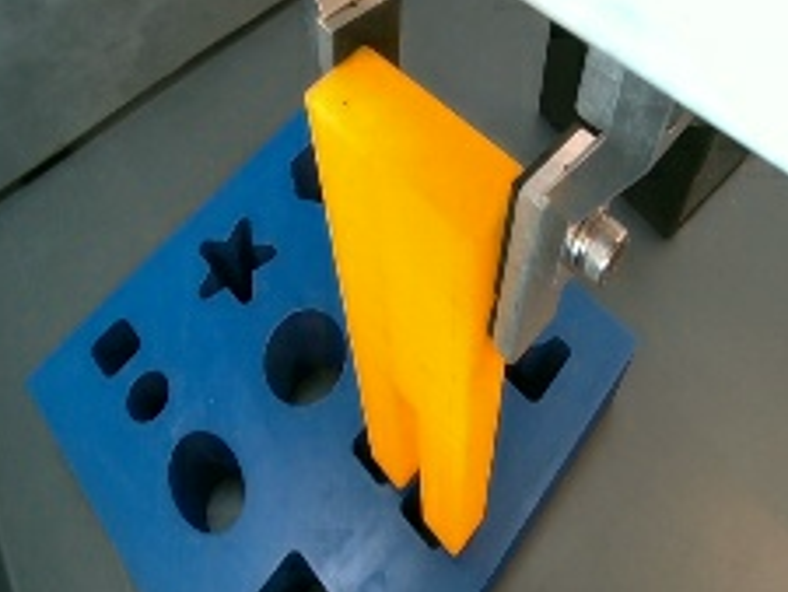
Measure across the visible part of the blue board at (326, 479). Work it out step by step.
True size ≈ 23.7 cm
Opposite edges: (88, 320), (487, 586)
Apparent size = √((487 - 88)² + (586 - 320)²) = 480 px
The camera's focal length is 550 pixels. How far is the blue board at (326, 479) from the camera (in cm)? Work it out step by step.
Depth = focal length · true size / apparent size = 550 · 23.7 / 480 = 27.2 cm
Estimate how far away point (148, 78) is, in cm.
43.5
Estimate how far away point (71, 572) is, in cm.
30.0
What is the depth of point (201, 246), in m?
0.317
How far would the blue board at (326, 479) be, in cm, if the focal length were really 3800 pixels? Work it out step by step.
Depth = focal length · true size / apparent size = 3800 · 23.7 / 480 = 187.6 cm
